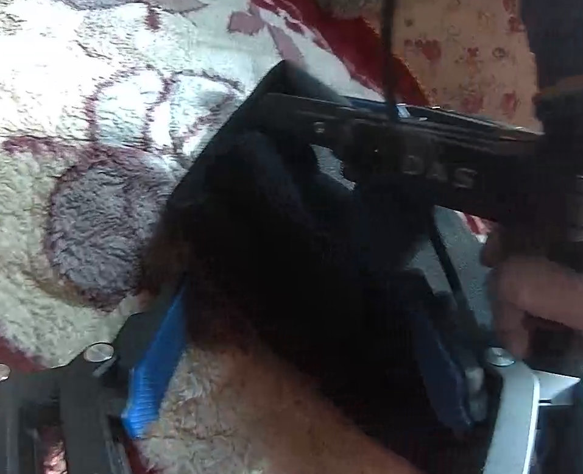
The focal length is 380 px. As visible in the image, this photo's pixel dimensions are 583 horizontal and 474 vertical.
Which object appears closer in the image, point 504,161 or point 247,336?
point 504,161

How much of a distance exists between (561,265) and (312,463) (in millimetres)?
112

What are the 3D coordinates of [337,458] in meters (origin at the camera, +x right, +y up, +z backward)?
(0.017, -0.089, -0.130)

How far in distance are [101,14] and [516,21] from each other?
45.0 centimetres

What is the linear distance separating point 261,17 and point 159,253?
0.711ft

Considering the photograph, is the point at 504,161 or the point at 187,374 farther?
the point at 187,374

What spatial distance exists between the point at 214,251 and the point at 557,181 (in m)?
0.112

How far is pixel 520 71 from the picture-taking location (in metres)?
0.361

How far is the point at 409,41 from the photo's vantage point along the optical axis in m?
0.367

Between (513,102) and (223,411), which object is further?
(513,102)

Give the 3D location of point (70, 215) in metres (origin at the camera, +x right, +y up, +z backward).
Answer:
(-0.073, 0.005, -0.108)

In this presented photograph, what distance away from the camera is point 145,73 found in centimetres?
15.1

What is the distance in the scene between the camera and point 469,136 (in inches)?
3.70

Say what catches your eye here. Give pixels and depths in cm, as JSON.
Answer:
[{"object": "pink floral sheet", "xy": [484, 55], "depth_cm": 36.0}]

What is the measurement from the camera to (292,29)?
0.897 feet

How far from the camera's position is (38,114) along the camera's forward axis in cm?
11.2

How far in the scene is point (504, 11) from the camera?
13.40 inches

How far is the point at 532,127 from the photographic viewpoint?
14.95 inches
